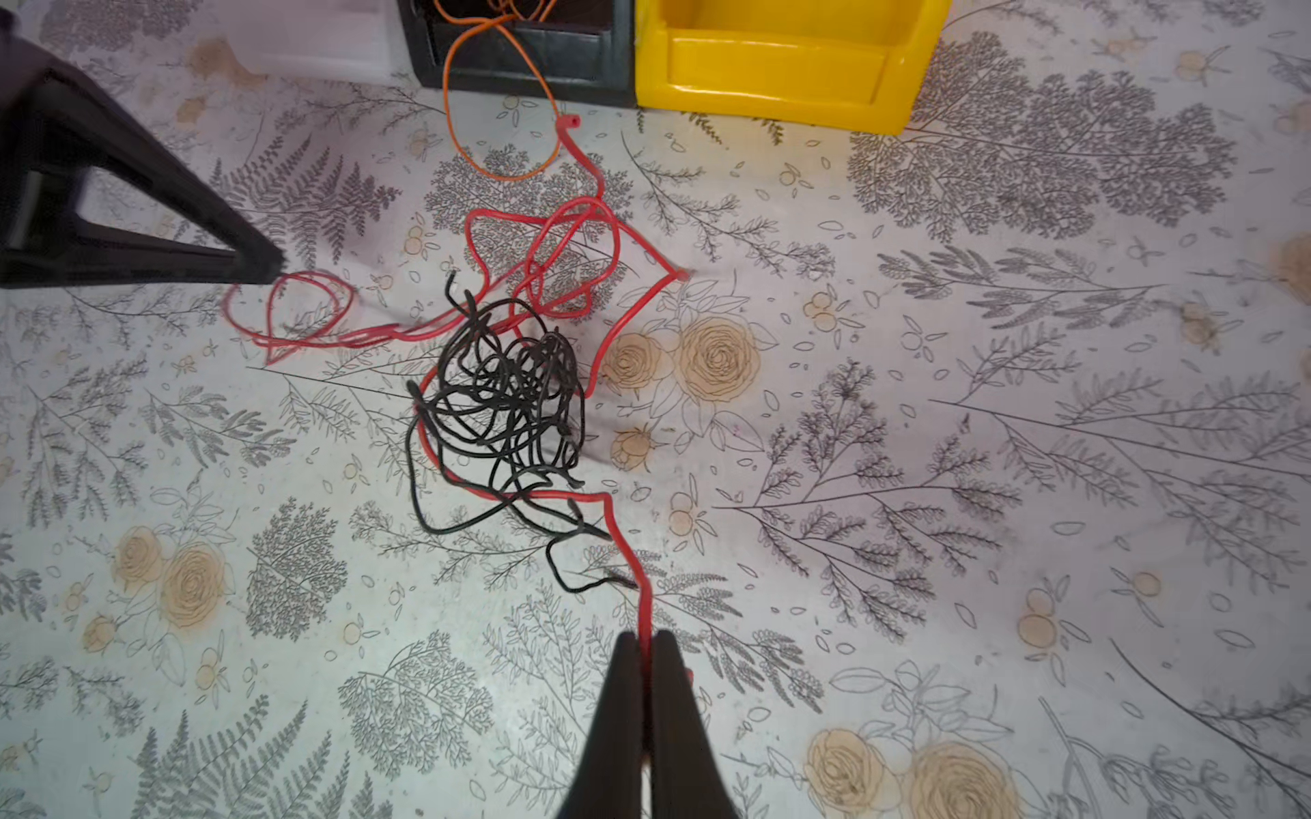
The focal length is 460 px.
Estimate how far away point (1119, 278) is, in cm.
19.4
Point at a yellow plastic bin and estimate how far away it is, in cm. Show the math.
Pixel: (821, 61)
Opposite edges: (636, 66), (926, 66)
Apparent size = 926 - 636 = 290 px
Physical size ~ 12.0 cm
Distance from the camera = focal length * physical size / apparent size = 460 * 12.0 / 290 = 19.0 cm
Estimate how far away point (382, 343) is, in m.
0.248
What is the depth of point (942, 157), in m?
0.217
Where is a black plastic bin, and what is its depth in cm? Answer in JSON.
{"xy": [580, 46], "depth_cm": 21.5}
